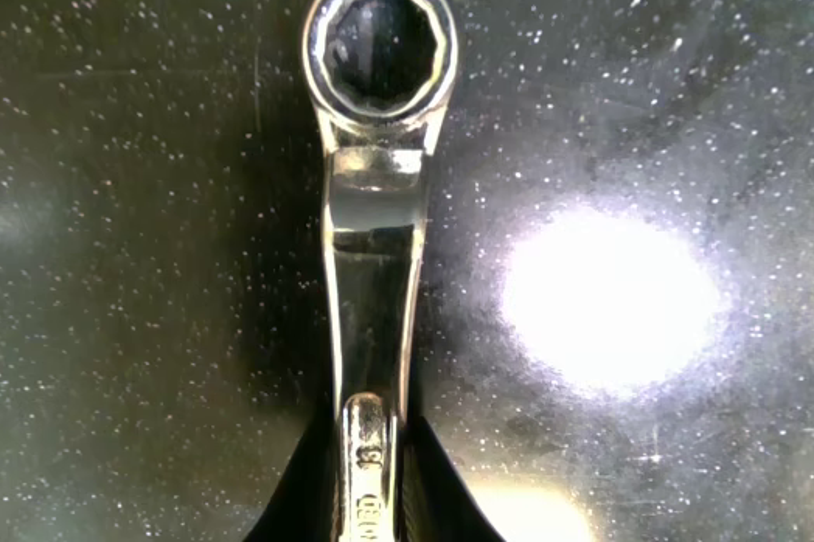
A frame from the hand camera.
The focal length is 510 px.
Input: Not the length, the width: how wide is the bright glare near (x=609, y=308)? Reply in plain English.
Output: The bright glare near (x=609, y=308): about 3.8 centimeters.
